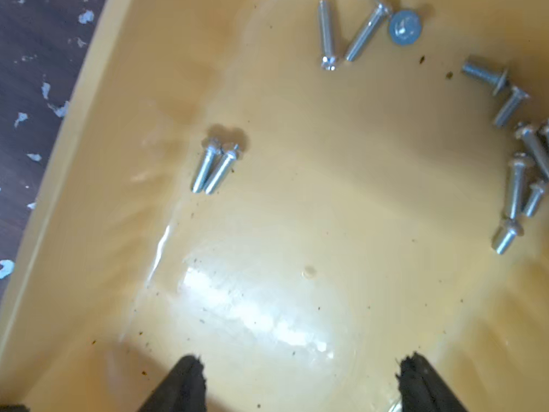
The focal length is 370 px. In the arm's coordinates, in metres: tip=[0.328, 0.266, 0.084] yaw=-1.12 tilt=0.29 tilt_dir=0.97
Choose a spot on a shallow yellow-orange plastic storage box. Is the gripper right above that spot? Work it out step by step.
Shallow yellow-orange plastic storage box: pixel (334, 267)
Going straight down, the gripper lands at: (321, 256)
Gap right in the image ~ 0.007 m
Gap up in the image ~ -0.004 m
Image right, in the arm's axes = (cos(yaw), sin(yaw)) = (cos(-1.12), sin(-1.12)) = (0.436, -0.900)
Image up, in the arm's axes = (-sin(yaw), cos(yaw)) = (0.900, 0.436)
Move = gap right * image right + gap up * image up = 0.007 * (0.436, -0.900) + (-0.004) * (0.900, 0.436) = (-0.001, -0.008) m
Goal = tip + move = (0.328, 0.266) + (-0.001, -0.008) = (0.327, 0.258) m
Distance to move = sqrt((-0.001)**2 + (-0.008)**2) = 0.008 m
Lined up (within 0.02 m)? 0.008 < 0.02, so yes
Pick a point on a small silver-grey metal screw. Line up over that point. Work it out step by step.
Small silver-grey metal screw: pixel (381, 11)
Going straight down, the gripper lands at: (321, 256)
Gap right in the image ~ 0.022 m
Gap up in the image ~ 0.096 m
Image right, in the arm's axes = (cos(yaw), sin(yaw)) = (cos(-1.12), sin(-1.12)) = (0.436, -0.900)
Image up, in the arm's axes = (-sin(yaw), cos(yaw)) = (0.900, 0.436)
Move = gap right * image right + gap up * image up = 0.022 * (0.436, -0.900) + 0.096 * (0.900, 0.436) = (0.096, 0.022) m
Goal = tip + move = (0.328, 0.266) + (0.096, 0.022) = (0.424, 0.288) m
Distance to move = sqrt(0.096**2 + 0.022**2) = 0.098 m
Already lined up (within 0.02 m)? 0.098 >= 0.02, so no
